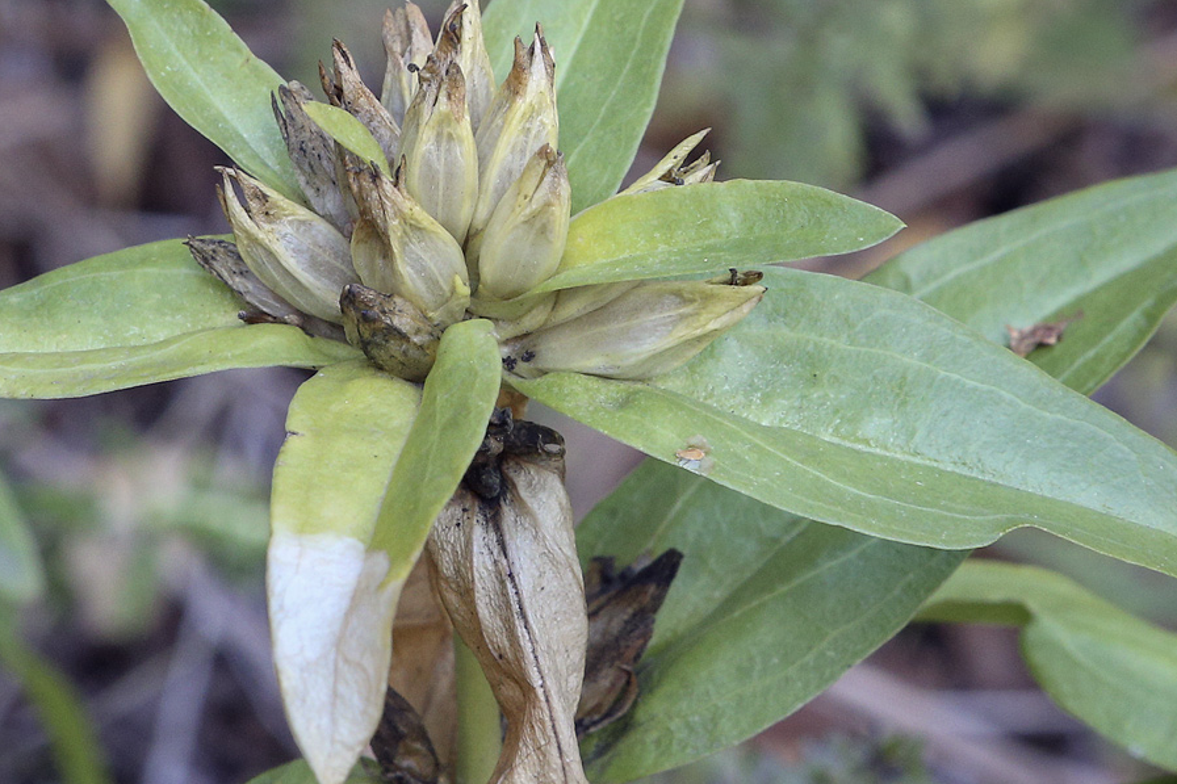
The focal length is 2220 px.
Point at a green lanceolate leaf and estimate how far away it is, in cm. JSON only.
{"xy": [922, 436], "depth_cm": 19.2}
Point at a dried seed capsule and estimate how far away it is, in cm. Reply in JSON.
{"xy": [631, 328], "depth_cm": 19.7}
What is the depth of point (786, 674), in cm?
21.0
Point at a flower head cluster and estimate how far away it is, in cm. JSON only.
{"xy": [448, 218], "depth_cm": 19.6}
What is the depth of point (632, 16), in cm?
21.7
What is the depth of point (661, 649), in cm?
22.3
